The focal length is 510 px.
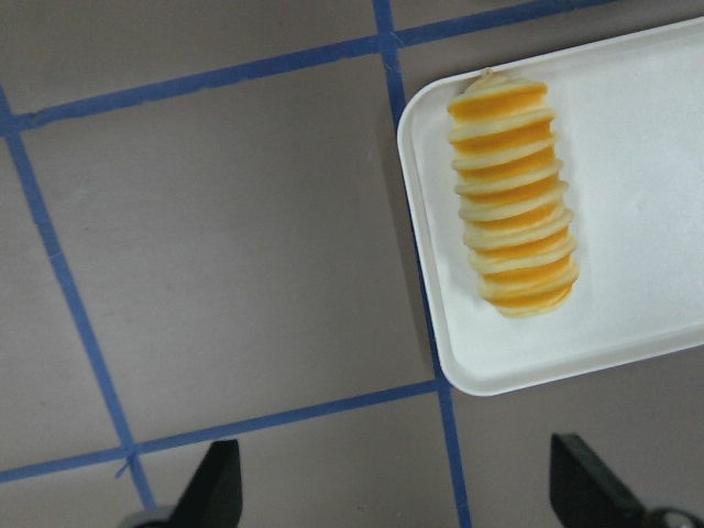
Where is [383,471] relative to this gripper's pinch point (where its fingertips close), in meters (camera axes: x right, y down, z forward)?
(0.009, 0.106, 0.242)

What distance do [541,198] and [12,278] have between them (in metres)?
0.346

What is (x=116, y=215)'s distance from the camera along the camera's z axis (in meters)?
0.331

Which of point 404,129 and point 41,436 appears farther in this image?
point 41,436

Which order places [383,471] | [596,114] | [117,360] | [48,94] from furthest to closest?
[383,471] > [117,360] > [596,114] > [48,94]

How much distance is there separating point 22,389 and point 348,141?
292mm

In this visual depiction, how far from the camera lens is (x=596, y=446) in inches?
15.96

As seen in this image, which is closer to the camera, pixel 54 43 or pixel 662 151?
pixel 54 43

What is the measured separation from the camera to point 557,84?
32.1 cm

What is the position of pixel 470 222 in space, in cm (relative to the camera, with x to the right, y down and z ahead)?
(7.0, -2.4, 32.1)

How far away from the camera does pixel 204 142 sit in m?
0.321

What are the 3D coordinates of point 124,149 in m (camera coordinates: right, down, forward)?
(-0.147, -0.070, 0.319)

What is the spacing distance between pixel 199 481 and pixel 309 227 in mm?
232

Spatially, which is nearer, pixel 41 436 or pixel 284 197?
pixel 284 197

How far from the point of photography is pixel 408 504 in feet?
1.351

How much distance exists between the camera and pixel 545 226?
30.6cm

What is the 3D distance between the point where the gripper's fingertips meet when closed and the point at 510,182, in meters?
0.189

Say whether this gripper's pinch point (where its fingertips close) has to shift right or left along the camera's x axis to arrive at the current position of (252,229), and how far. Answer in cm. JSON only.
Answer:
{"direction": "left", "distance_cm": 8.2}

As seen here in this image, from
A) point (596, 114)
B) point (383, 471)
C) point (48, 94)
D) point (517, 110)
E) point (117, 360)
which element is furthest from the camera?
point (383, 471)

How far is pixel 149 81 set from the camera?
0.308 m

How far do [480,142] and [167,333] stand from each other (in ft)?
0.804

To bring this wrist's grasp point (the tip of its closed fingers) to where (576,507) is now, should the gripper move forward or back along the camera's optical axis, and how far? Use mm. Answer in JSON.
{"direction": "back", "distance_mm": 32}

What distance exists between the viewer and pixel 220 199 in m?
0.332

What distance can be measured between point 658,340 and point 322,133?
0.289m

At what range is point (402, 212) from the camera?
0.342 metres

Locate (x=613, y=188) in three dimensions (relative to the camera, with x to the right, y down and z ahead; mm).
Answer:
(172, -49, 344)

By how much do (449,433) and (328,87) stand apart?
270 millimetres
